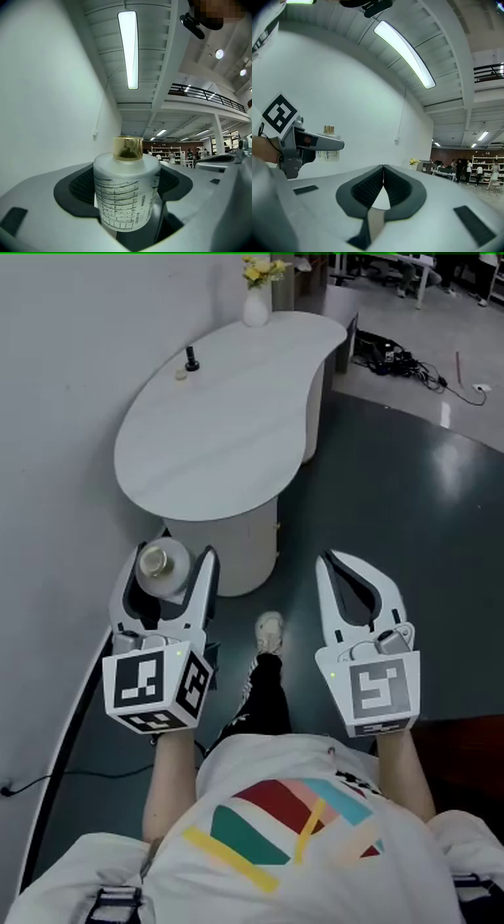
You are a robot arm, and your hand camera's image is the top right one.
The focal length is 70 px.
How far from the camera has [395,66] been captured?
1.169 metres

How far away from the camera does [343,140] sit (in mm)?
750

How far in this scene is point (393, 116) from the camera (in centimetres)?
119.0

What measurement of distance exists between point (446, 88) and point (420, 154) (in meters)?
1.705

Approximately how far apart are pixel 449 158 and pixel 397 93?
589.8 centimetres

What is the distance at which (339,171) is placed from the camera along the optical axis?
0.684 meters

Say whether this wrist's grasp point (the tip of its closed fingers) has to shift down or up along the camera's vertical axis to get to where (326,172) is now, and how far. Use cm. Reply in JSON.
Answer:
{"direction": "down", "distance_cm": 41.7}

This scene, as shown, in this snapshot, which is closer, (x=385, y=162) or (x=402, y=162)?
(x=385, y=162)

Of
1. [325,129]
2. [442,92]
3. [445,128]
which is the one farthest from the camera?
[445,128]

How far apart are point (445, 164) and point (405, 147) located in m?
5.445

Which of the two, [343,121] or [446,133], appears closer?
[343,121]

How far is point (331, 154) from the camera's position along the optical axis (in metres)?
0.155

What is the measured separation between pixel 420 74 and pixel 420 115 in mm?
1207

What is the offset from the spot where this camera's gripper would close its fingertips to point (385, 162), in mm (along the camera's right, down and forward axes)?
(111, 493, 943)

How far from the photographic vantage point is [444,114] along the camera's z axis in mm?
1919

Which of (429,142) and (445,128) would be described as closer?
(429,142)

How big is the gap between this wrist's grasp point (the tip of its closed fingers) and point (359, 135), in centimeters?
78.9

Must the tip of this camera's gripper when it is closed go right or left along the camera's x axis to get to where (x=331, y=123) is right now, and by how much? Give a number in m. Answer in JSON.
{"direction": "left", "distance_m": 0.471}

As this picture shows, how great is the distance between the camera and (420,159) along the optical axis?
67.89 inches

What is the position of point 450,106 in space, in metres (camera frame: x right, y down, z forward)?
(1.786, -0.495, 1.339)

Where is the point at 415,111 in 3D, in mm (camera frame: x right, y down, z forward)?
(887, -352, 1638)

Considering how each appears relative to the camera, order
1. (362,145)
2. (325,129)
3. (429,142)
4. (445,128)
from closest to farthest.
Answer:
(325,129) < (362,145) < (429,142) < (445,128)

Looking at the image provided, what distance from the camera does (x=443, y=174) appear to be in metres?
2.680

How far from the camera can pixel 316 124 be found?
60.7 cm

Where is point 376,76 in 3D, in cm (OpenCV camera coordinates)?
(-3.5, -77.0, 104.9)

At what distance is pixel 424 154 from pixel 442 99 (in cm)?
161.1

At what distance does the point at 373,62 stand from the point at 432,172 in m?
5.717
